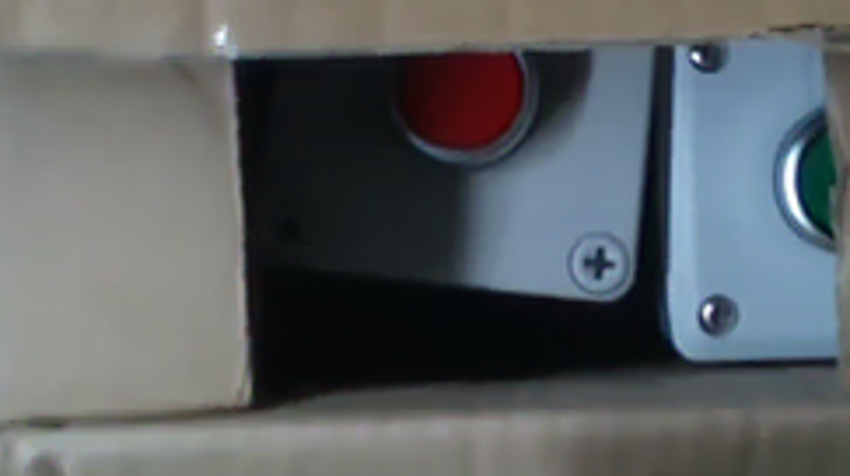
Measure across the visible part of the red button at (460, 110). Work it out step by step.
Physical size ≈ 2.6 cm
Edges: (397, 110), (536, 110)
Apparent size = 536 − 397 = 139 px
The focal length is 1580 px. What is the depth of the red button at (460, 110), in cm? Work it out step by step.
Distance = focal length × physical size / apparent size = 1580 × 2.6 / 139 = 29.6 cm
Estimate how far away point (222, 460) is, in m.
0.234
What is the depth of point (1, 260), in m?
0.241
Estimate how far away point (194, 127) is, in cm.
24.4
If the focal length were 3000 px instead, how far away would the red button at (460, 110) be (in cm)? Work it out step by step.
Distance = focal length × physical size / apparent size = 3000 × 2.6 / 139 = 56.1 cm
